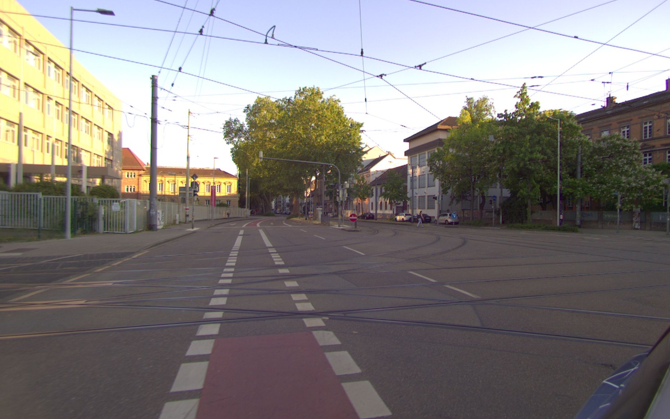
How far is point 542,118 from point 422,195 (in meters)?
29.6

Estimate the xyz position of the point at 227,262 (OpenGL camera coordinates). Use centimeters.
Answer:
(-315, -150, -1042)

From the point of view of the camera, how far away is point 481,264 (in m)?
10.4

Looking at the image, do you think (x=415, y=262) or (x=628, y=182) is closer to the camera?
(x=415, y=262)

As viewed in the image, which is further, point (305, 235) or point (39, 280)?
point (305, 235)

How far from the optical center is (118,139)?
68.8 metres

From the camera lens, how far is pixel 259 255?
39.8 feet

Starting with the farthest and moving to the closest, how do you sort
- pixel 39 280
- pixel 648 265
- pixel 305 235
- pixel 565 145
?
pixel 565 145 > pixel 305 235 > pixel 648 265 > pixel 39 280

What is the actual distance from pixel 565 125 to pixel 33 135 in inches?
2260

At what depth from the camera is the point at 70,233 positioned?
1936 centimetres

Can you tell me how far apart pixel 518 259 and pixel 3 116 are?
46852mm

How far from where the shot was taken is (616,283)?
25.4 ft

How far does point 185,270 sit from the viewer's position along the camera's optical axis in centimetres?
918

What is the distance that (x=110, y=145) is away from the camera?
213 feet

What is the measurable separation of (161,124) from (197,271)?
18002 millimetres

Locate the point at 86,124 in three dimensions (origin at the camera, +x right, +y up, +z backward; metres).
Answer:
(-38.80, 12.73, -55.03)

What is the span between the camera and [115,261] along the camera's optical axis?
1079 centimetres

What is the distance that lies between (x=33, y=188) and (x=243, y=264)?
1806 centimetres

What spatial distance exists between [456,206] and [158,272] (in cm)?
5699

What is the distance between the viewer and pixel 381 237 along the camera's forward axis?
21100 millimetres

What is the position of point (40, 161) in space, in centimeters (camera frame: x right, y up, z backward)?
(-3513, 555, -4196)

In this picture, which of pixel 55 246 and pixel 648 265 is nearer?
pixel 648 265

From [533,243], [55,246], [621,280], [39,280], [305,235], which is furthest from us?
[305,235]
